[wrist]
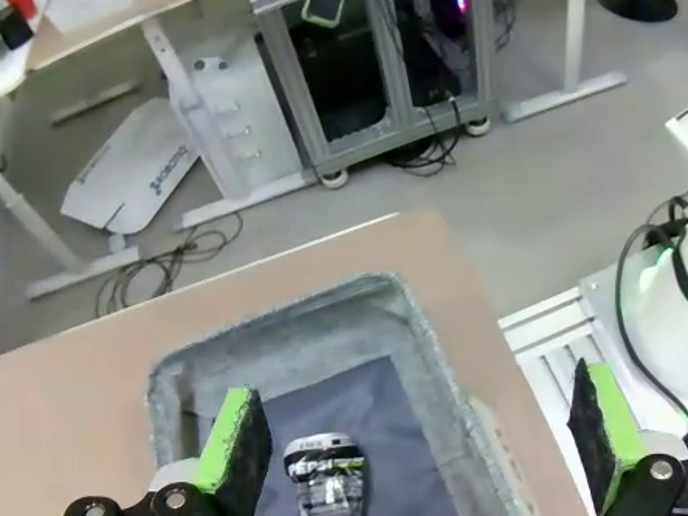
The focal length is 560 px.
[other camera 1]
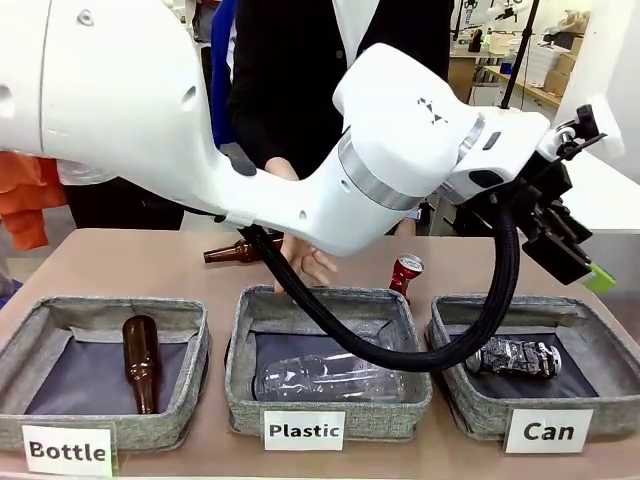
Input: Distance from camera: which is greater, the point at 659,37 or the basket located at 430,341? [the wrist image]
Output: The point at 659,37.
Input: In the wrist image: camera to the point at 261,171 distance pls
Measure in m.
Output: 1.74 meters.
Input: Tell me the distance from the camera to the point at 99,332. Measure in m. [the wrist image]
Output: 0.54 meters.
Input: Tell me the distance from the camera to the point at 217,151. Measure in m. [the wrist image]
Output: 1.61 meters.
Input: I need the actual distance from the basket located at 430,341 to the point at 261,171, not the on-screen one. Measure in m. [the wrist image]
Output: 1.44 meters.
